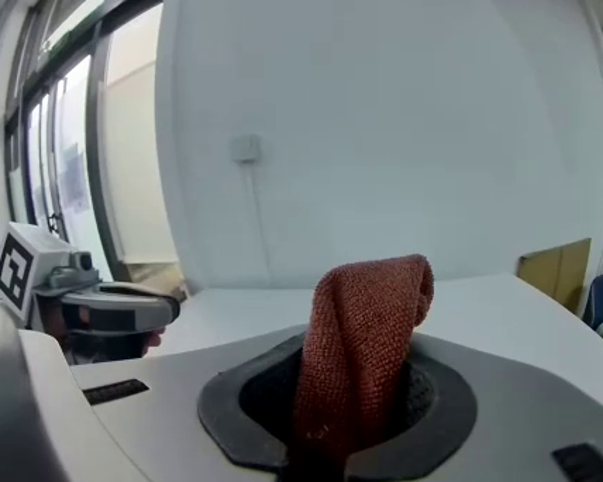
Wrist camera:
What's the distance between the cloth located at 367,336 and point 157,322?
17.5 cm.
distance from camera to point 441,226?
66.9 cm.
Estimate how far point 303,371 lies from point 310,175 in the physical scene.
67.2 cm.
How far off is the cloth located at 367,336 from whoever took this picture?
7.5 cm.
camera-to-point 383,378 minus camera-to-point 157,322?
-9.7 cm.
